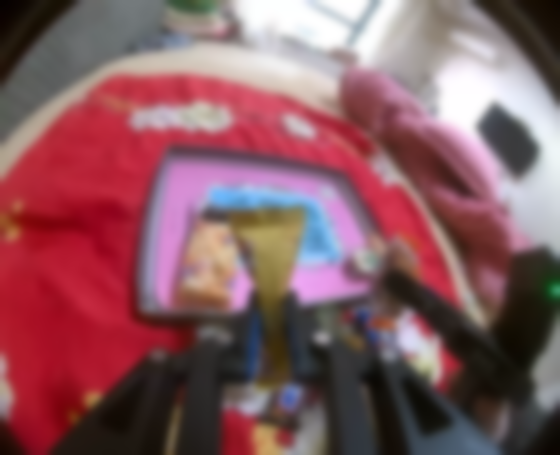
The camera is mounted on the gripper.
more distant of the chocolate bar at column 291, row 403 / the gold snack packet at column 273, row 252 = the chocolate bar
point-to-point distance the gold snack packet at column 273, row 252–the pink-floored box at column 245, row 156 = 24.3 centimetres
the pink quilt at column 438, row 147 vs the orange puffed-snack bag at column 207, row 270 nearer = the orange puffed-snack bag
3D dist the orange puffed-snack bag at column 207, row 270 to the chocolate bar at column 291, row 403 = 13.7 centimetres
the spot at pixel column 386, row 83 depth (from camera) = 57.5 centimetres
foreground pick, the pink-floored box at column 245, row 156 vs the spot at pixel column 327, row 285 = the spot at pixel column 327, row 285
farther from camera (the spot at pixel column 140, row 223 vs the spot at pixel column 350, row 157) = the spot at pixel column 350, row 157
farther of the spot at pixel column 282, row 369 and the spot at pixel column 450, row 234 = the spot at pixel column 450, row 234
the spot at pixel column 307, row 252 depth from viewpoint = 26.4 centimetres
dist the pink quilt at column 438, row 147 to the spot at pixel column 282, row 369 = 77.2 centimetres
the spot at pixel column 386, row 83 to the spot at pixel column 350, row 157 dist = 46.7 centimetres
